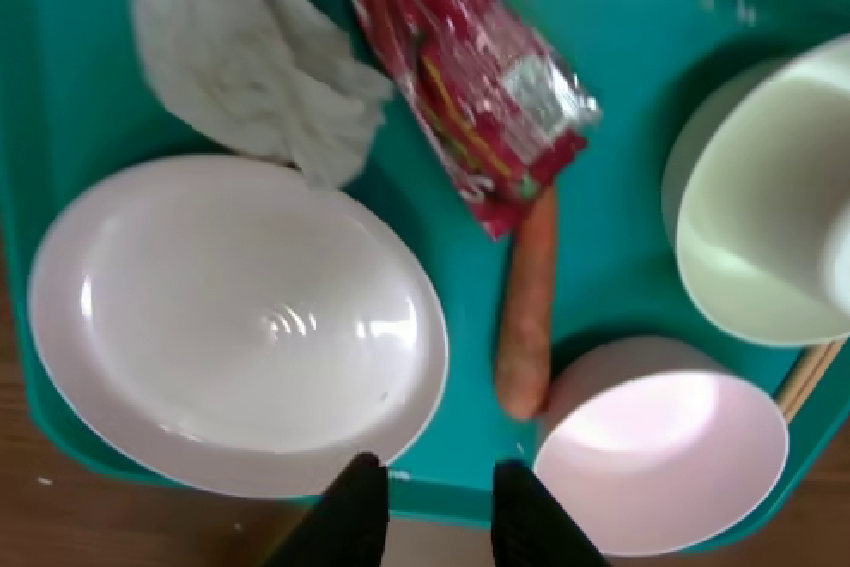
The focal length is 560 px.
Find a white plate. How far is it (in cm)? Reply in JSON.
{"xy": [239, 332], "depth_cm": 27.0}
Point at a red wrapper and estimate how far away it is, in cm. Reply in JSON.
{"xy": [498, 100], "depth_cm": 21.0}
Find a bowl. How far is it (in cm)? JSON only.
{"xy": [667, 438], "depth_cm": 31.2}
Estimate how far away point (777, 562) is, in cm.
37.2
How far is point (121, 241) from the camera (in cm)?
24.1
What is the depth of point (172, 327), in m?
0.267
